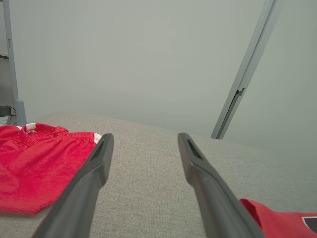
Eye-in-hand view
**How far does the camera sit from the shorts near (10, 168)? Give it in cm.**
20.2

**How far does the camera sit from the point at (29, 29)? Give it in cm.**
63.6

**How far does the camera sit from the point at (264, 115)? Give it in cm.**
78.2

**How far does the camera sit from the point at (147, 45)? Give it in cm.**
66.6

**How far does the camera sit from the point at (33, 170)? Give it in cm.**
21.7

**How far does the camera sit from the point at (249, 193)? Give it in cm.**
29.5

